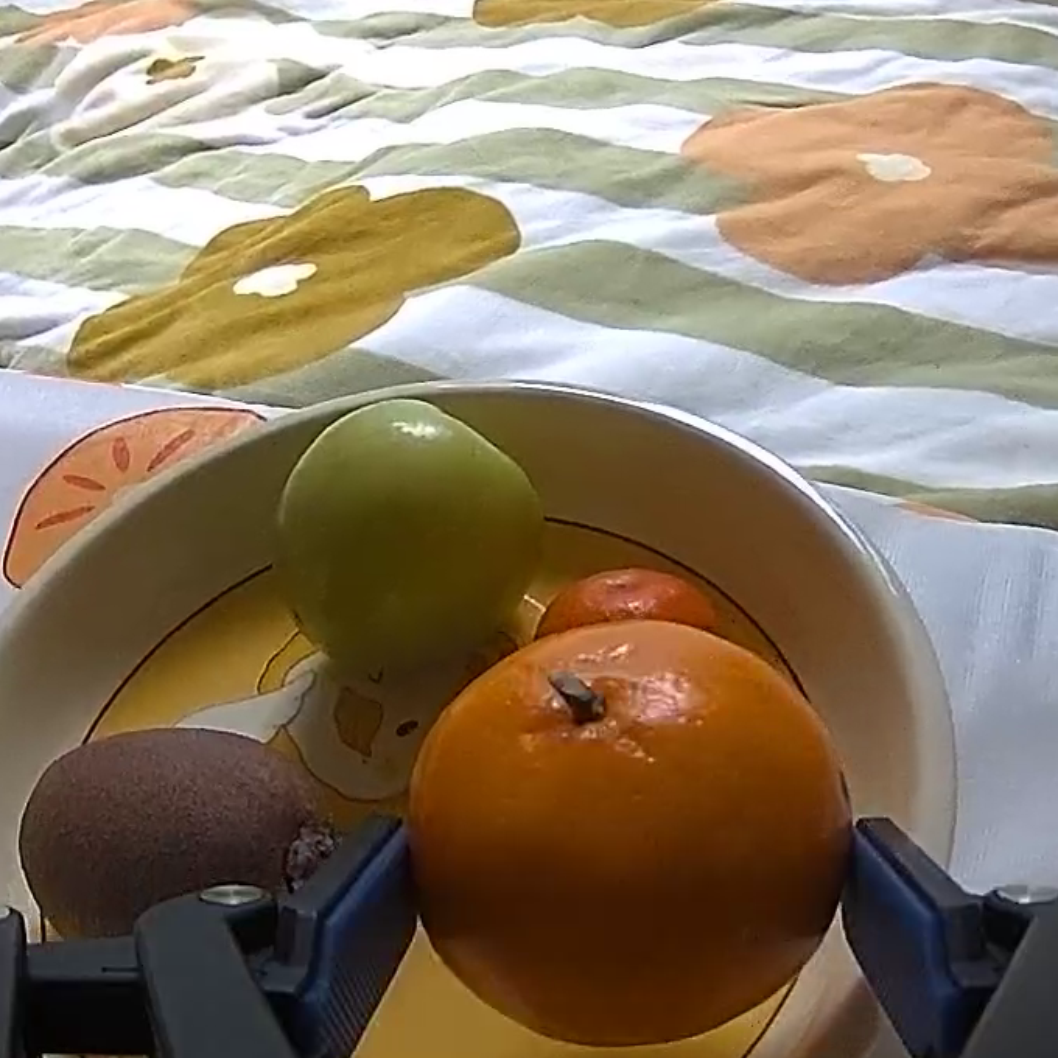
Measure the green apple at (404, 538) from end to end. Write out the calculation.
Physical span ≈ 5.4 cm
Edge pixels: (325, 651), (478, 436)
Span in pixels = √((478 − 325)² + (651 − 436)²) = 264 px
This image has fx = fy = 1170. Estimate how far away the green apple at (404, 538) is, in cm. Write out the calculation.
Depth = focal length × physical span / span in pixels = 1170 × 5.4 / 264 = 23.9 cm
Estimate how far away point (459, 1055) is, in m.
0.187
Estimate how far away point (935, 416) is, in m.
0.564
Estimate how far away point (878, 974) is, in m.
0.114
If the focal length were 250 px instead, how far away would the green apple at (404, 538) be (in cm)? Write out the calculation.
Depth = focal length × physical span / span in pixels = 250 × 5.4 / 264 = 5.1 cm
